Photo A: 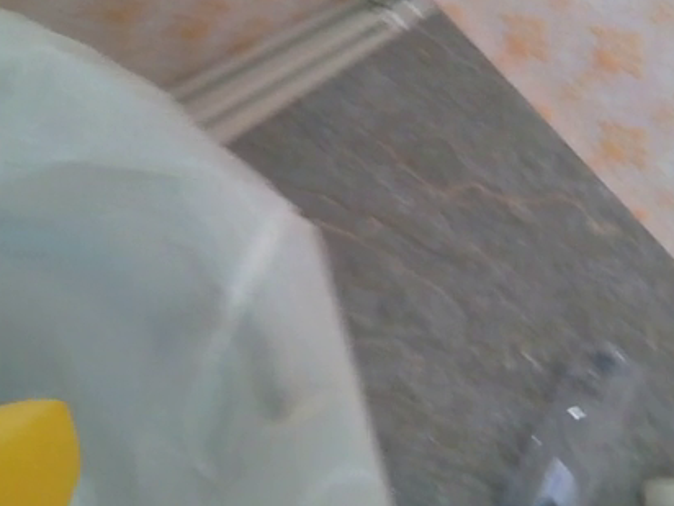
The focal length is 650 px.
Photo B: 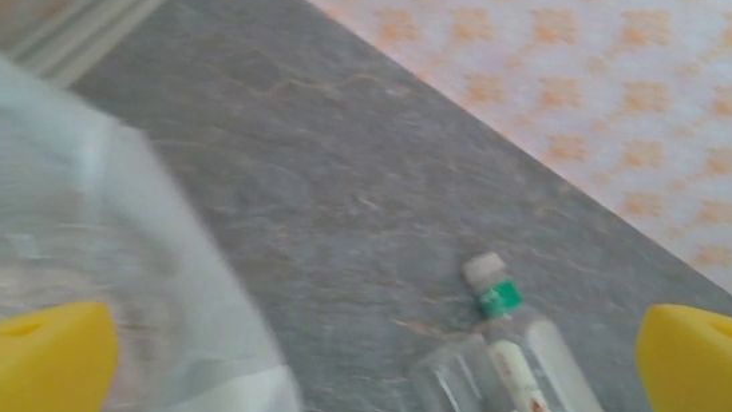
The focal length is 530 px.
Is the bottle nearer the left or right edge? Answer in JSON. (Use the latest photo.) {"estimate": "right"}
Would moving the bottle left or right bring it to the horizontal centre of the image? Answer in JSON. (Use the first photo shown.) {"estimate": "left"}
